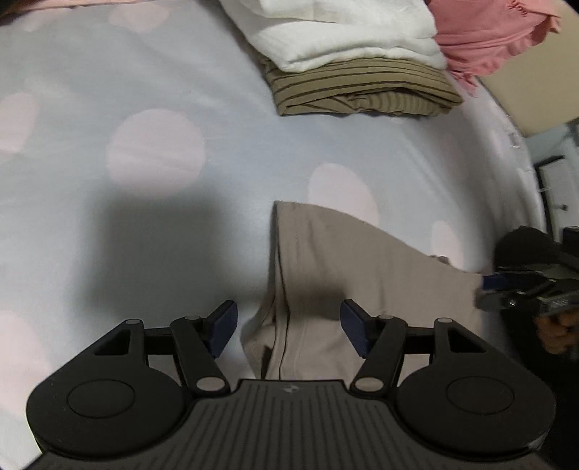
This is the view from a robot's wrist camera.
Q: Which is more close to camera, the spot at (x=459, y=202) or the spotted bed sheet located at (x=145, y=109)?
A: the spotted bed sheet located at (x=145, y=109)
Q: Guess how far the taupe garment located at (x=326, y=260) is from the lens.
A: 7.0 inches
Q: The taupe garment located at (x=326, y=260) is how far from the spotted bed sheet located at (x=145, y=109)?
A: 6.7 inches
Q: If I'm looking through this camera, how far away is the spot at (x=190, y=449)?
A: 1.4 inches
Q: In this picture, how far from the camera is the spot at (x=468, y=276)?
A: 9.6 inches
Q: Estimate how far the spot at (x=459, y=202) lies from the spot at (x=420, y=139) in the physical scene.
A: 3.7 inches
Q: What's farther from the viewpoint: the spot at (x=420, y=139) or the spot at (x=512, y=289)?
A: the spot at (x=420, y=139)
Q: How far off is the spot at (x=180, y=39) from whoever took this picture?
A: 7.2 inches
